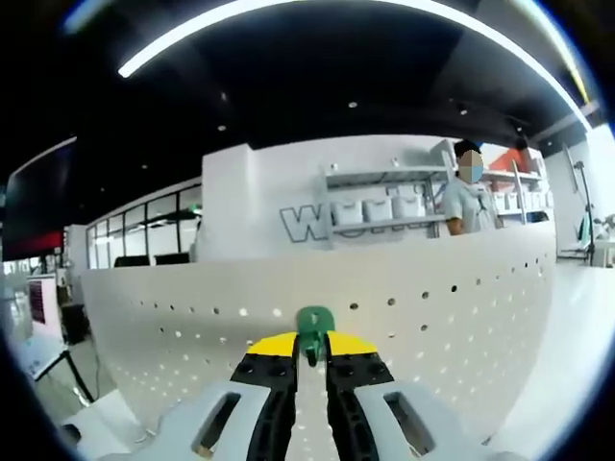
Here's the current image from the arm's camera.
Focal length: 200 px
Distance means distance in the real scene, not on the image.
Based on this photo, what's the distance between pixel (154,325) and pixel (455,249)?
276 mm

What's the distance to pixel (397,206) from the camera position?
1920 mm

Give the depth of pixel (348,225) relative to the camera.
1947 mm

Please report the distance between the lens and pixel (289,381).
64 mm

Which sits closer to the camera, pixel (455,249) or pixel (142,260), in this frame?
pixel (455,249)

what is distance between pixel (289,381) and pixel (142,260)
3153 mm

